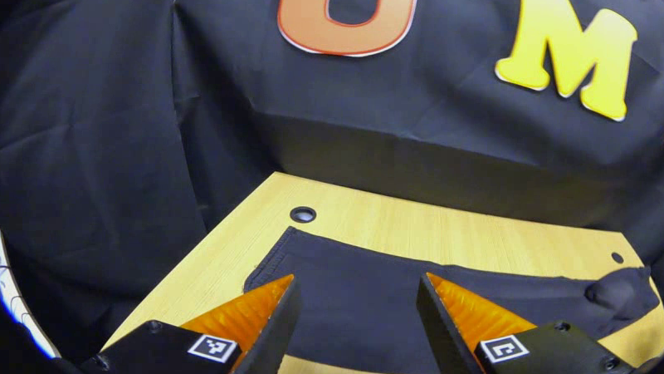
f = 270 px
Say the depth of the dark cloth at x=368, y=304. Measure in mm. The camera is 345 mm from the dark cloth at x=368, y=304.
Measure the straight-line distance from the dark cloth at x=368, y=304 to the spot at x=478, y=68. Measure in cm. approx 44.8 cm
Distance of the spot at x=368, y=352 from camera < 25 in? Yep
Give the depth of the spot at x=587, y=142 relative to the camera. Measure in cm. It's 32.8 cm away.
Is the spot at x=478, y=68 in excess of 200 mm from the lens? Yep
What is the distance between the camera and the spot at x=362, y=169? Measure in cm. The depth is 54.2 cm.
